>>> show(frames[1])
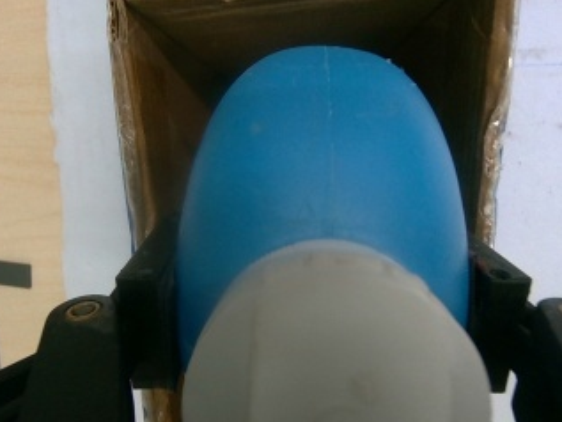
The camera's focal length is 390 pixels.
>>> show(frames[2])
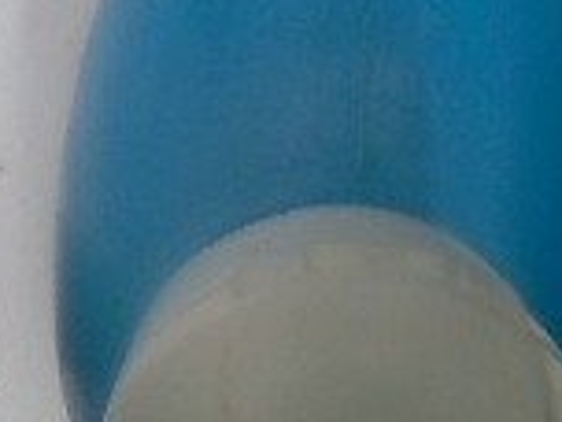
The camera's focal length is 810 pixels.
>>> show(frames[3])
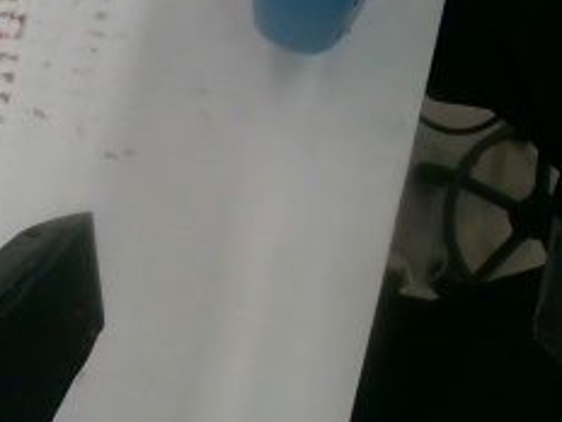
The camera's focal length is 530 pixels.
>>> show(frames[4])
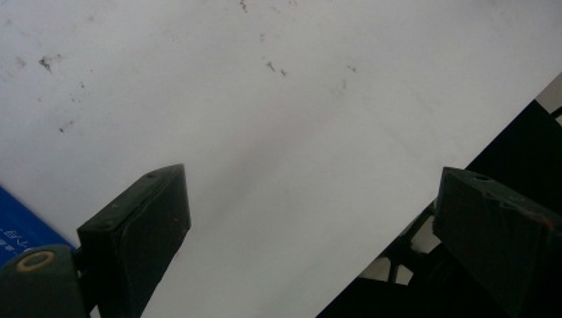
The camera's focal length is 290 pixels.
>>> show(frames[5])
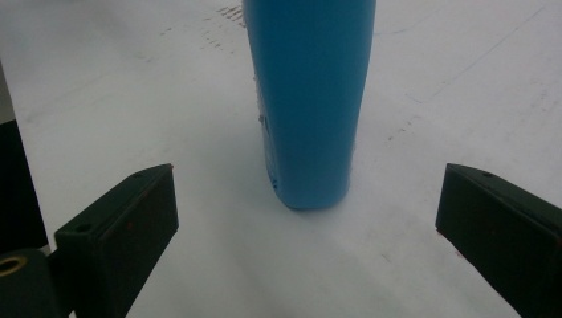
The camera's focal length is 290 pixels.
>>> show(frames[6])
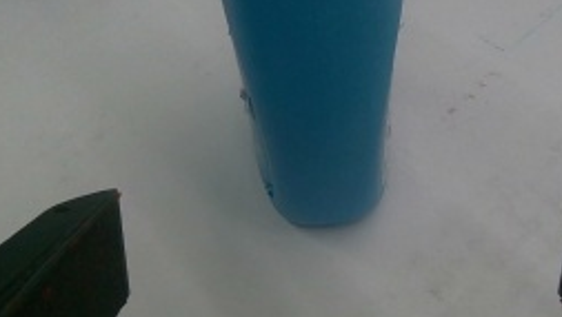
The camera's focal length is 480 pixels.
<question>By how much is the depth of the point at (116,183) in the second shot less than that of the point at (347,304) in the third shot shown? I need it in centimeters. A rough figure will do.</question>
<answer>24 cm.</answer>
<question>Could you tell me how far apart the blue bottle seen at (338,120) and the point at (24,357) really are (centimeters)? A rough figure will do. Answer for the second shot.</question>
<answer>29 cm.</answer>
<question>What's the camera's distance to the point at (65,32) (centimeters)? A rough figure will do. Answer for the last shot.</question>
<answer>37 cm.</answer>
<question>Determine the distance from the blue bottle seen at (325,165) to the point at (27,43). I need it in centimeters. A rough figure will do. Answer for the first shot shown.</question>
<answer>31 cm.</answer>
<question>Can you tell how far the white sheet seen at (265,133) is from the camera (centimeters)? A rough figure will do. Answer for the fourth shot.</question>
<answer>24 cm.</answer>
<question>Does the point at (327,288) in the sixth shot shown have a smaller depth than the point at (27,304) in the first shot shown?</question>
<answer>Yes.</answer>
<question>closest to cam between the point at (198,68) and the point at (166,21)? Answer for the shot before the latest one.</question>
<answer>The point at (198,68).</answer>
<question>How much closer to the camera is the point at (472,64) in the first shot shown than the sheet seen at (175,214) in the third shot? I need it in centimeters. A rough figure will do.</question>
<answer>22 cm.</answer>
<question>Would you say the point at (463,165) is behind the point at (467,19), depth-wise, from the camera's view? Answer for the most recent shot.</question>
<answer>No.</answer>
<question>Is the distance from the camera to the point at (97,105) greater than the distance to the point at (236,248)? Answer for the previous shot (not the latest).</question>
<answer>Yes.</answer>
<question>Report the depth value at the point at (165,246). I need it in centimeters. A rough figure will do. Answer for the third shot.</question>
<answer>33 cm.</answer>
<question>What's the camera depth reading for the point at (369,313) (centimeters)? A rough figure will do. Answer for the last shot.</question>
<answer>23 cm.</answer>
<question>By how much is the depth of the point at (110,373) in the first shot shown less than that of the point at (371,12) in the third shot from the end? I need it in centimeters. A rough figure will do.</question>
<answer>20 cm.</answer>
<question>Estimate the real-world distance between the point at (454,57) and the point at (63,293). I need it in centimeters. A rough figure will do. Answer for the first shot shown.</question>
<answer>33 cm.</answer>
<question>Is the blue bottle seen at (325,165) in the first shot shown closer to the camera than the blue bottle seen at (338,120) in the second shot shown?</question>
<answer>Yes.</answer>
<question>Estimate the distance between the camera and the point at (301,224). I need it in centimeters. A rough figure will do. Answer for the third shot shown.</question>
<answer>33 cm.</answer>
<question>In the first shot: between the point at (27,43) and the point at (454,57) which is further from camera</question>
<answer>The point at (27,43).</answer>
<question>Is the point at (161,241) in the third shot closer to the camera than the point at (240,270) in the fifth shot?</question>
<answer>No.</answer>
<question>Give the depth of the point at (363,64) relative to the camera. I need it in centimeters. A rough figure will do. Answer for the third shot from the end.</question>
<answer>25 cm.</answer>
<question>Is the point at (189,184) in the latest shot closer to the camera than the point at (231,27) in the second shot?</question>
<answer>No.</answer>
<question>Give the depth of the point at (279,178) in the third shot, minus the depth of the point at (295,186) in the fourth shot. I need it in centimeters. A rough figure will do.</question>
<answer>9 cm.</answer>
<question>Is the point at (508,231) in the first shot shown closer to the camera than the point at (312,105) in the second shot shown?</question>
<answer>No.</answer>
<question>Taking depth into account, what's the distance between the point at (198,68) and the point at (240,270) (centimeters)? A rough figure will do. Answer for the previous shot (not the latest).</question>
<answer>25 cm.</answer>
